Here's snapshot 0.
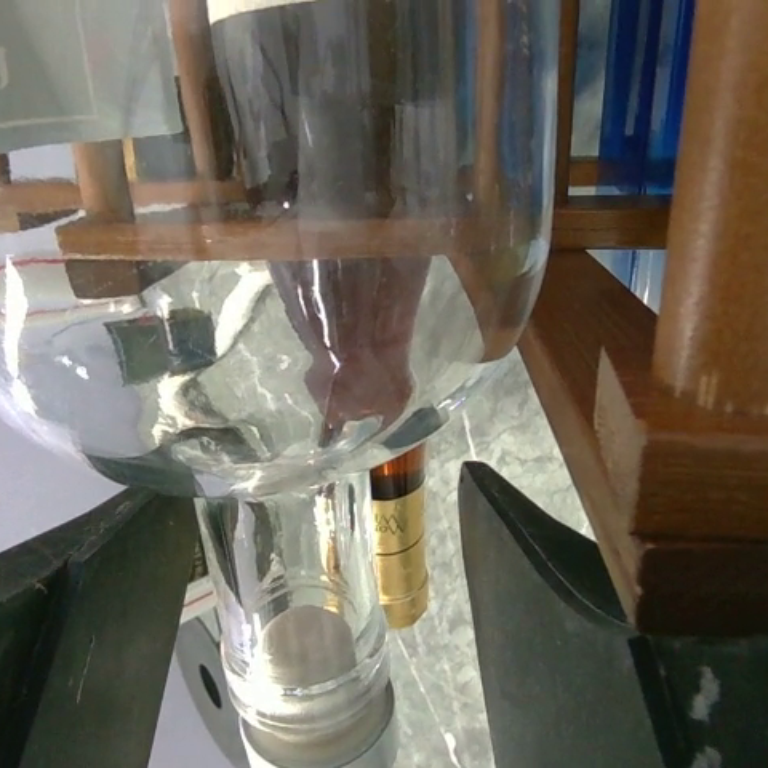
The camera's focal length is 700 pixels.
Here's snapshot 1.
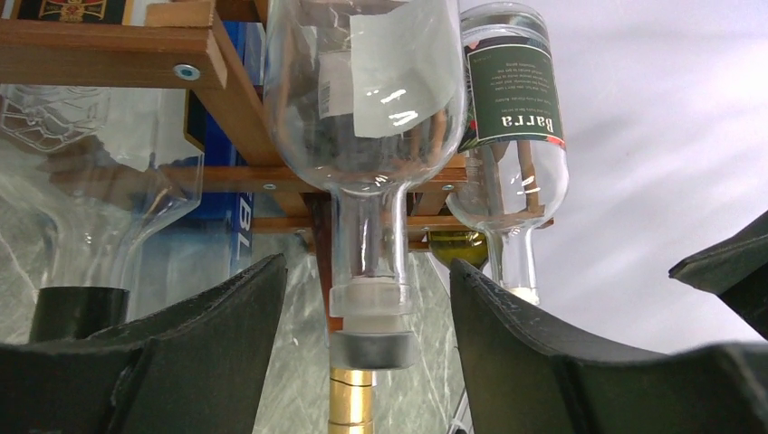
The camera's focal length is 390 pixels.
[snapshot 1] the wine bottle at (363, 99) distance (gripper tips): 0.062 meters
